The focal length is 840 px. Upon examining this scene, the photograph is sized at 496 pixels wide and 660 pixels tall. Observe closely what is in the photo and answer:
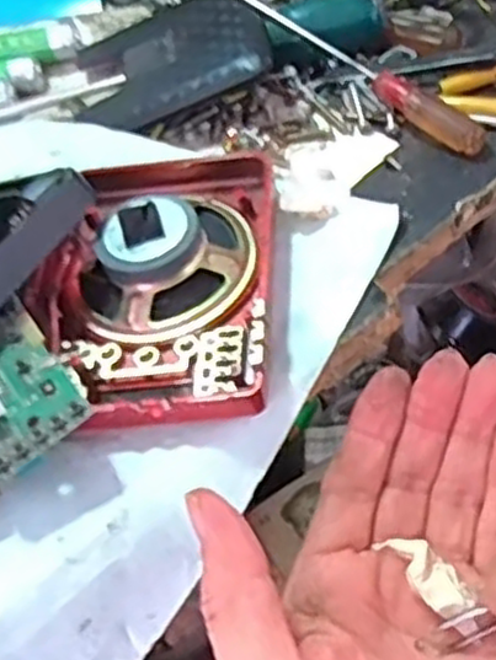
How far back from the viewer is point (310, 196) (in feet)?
1.14

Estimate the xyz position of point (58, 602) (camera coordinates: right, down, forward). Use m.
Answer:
(-0.056, 0.082, 0.277)

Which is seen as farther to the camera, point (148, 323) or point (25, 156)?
point (25, 156)

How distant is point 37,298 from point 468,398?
0.527 ft

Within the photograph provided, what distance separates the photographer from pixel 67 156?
1.283 feet

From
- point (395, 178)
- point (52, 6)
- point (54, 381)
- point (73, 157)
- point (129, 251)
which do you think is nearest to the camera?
point (54, 381)

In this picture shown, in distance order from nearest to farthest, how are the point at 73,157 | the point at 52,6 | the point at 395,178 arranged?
the point at 395,178
the point at 73,157
the point at 52,6

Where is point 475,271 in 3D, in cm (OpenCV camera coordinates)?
(13.9, -3.6, 49.8)

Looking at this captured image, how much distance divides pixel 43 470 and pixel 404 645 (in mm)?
131

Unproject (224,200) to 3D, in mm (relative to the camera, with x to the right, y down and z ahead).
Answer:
(-9, -54, 350)

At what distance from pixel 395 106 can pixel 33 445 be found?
0.21 metres

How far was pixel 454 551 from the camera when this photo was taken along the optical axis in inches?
11.20

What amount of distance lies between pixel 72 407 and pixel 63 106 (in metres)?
0.21

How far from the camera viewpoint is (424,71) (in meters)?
0.38

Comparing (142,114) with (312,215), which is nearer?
(312,215)

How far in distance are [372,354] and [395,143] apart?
0.350 ft

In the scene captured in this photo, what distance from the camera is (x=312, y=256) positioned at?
337mm

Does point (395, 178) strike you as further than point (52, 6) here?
No

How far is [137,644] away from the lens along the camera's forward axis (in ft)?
0.95

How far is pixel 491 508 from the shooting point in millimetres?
282

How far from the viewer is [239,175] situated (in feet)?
1.16

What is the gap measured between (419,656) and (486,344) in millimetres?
246

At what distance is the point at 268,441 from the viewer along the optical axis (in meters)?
0.29
